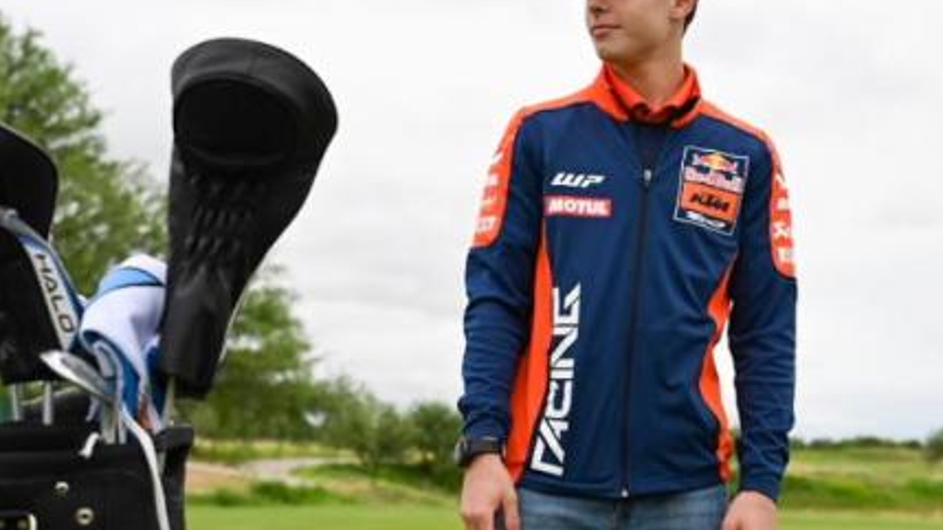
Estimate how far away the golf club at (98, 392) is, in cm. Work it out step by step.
Edge pixels: (56, 350), (122, 442)
Real size ≈ 16.5 cm
Size in pixels = √((122 − 56)² + (442 − 350)²) = 113 px
Focal length ≈ 1520 px
Depth = focal length × real size ÷ size in pixels = 1520 × 16.5 ÷ 113 = 221.9 cm
